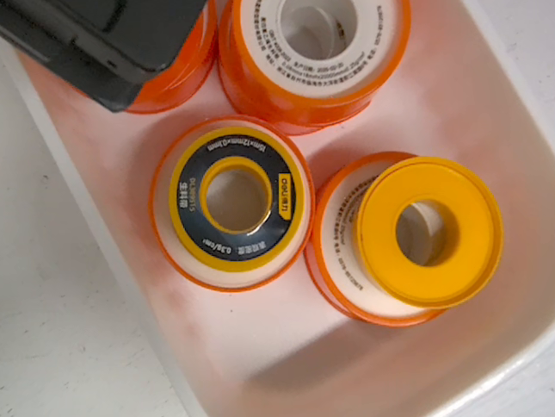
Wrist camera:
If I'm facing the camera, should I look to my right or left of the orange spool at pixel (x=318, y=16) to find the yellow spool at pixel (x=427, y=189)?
left
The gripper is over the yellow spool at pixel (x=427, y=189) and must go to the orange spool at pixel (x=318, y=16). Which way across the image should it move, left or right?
left
